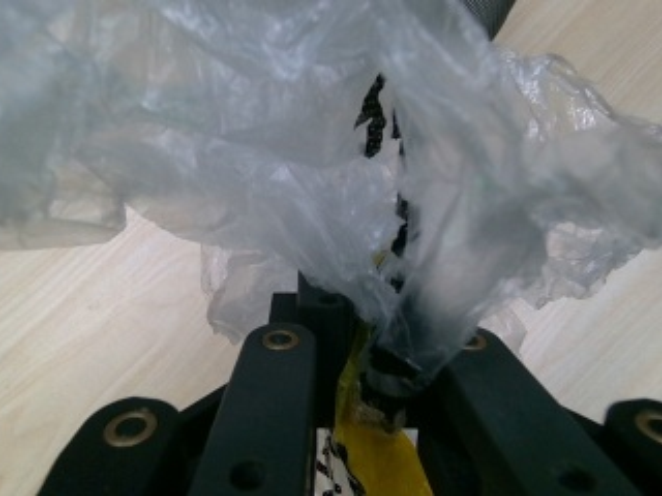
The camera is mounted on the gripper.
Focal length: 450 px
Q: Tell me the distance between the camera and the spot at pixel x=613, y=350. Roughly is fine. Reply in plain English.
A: The spot at pixel x=613, y=350 is at a depth of 25 cm.
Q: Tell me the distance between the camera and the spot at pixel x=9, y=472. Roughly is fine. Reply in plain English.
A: The spot at pixel x=9, y=472 is at a depth of 24 cm.
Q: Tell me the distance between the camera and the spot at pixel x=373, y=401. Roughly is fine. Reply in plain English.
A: The spot at pixel x=373, y=401 is at a depth of 8 cm.
